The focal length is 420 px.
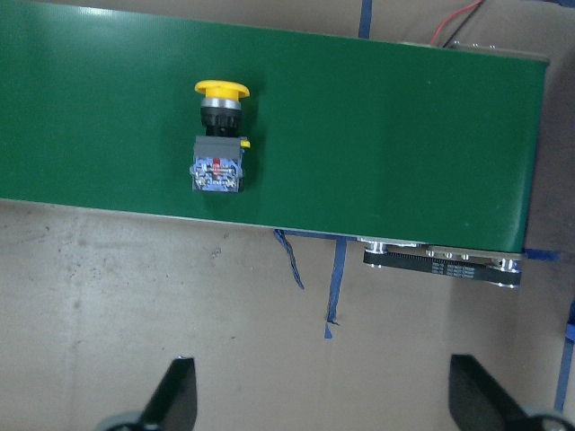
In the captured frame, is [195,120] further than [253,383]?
No

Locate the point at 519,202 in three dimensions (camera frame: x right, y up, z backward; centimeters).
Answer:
(18.2, 1.0, -33.0)

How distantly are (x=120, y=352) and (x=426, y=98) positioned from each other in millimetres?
359

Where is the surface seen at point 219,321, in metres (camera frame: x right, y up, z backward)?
(-0.067, -0.102, -0.404)

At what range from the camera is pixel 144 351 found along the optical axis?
15.91 inches

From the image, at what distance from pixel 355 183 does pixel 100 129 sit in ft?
0.658

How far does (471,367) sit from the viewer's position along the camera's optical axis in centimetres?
13.2

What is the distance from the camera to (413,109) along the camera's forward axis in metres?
0.324

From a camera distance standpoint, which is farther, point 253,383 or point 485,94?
point 253,383

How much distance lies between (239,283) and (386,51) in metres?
0.241

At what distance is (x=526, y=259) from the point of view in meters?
0.406

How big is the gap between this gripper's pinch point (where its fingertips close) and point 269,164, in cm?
19.3

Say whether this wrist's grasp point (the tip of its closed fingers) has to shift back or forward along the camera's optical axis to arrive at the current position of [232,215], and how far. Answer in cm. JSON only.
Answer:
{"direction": "forward", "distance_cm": 16.5}

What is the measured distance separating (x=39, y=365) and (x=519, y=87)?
0.494 meters

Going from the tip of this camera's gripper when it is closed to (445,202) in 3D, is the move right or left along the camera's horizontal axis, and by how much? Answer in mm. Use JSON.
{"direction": "right", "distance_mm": 111}

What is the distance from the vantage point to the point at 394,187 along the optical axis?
32.7 centimetres

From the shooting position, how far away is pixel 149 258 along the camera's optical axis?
0.398 meters

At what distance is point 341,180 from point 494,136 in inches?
4.90

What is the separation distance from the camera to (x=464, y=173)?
0.328 meters

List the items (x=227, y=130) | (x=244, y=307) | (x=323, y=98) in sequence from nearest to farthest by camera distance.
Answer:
1. (x=227, y=130)
2. (x=323, y=98)
3. (x=244, y=307)

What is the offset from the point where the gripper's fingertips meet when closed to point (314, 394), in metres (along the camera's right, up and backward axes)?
(0.013, -0.119, -0.250)

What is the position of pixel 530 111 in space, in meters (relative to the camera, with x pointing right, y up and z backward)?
(0.189, 0.081, -0.326)

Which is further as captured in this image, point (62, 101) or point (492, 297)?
point (492, 297)

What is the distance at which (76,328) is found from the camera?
0.401m

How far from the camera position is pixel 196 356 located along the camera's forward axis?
1.331 ft

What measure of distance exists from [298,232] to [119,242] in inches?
6.72

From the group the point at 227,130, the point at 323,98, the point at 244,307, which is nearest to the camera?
the point at 227,130
